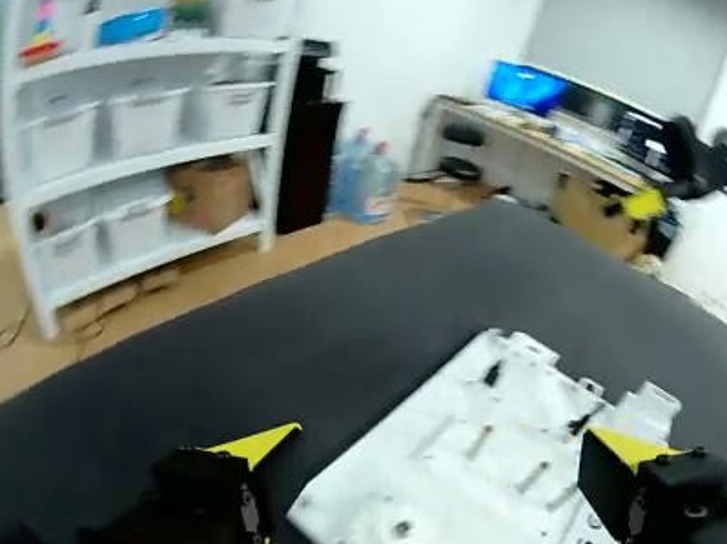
- Please tell me the depth of the surface at column 596, row 48 as seen from the camera. Roughly is fine.
- Close to 231 centimetres.
- how far the surface at column 430, row 241 from the surface at column 596, row 48
Roughly is fine.
- Roughly 301 centimetres in a straight line.
- Camera distance of the surface at column 323, row 532? Roughly is fine.
- Around 21 centimetres.
- Depth check: which is nearer the camera, the surface at column 317, row 490 or the surface at column 471, row 453?
- It looks like the surface at column 317, row 490 is nearer.
